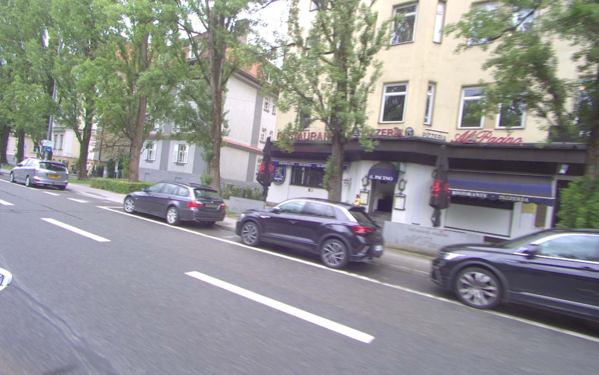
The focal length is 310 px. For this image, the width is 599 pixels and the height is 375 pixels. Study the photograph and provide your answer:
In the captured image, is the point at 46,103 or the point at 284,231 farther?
the point at 46,103

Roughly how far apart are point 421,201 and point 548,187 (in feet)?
17.8

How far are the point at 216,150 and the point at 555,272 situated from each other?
15.5 metres

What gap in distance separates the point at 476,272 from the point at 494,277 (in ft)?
1.03

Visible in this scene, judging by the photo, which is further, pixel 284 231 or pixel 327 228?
pixel 284 231

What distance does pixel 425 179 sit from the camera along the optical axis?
16656mm

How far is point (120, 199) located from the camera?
16.5m

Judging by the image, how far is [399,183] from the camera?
55.1ft

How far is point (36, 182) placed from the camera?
16.9m

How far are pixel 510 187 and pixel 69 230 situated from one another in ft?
53.2

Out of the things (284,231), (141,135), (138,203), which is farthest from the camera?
(141,135)

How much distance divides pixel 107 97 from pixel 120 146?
57.4 ft

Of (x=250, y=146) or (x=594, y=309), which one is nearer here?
(x=594, y=309)

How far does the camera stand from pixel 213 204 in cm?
1072

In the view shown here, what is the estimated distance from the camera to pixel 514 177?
47.9 feet

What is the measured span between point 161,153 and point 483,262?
32.6m

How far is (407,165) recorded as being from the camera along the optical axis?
16.6 m

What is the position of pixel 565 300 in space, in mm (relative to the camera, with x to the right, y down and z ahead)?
(4145, 1575, 4818)

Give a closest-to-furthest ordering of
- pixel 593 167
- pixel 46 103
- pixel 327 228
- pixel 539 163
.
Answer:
pixel 327 228 < pixel 593 167 < pixel 539 163 < pixel 46 103

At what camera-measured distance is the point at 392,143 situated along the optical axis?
52.2 ft

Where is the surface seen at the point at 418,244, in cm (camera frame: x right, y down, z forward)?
(388, 154, 1015)

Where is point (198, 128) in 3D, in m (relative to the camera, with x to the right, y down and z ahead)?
(-5.79, -3.66, 17.45)

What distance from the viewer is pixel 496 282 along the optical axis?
5361 mm
